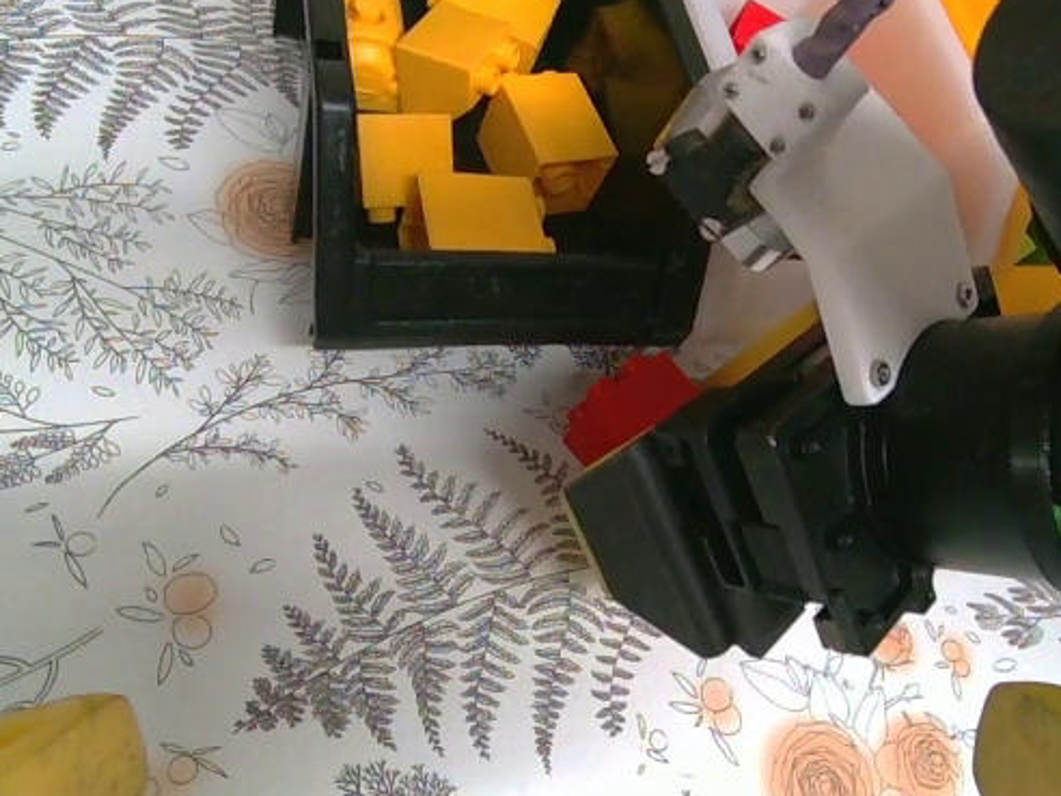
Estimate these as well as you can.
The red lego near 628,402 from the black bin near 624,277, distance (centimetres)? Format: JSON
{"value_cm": 3.8}
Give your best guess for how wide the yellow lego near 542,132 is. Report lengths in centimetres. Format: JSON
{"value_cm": 4.6}
